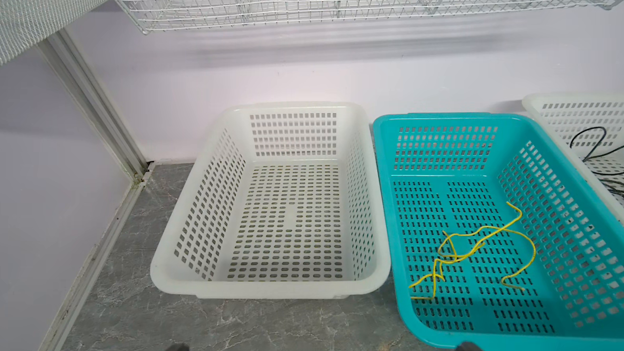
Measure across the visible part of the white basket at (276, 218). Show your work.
Actual span ≈ 26.6 cm
Opposite edges: (177, 200), (381, 200)
Apparent span = 381 - 177 = 204 px
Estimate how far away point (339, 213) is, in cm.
45.8
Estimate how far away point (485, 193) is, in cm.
47.7
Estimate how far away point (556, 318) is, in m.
0.341
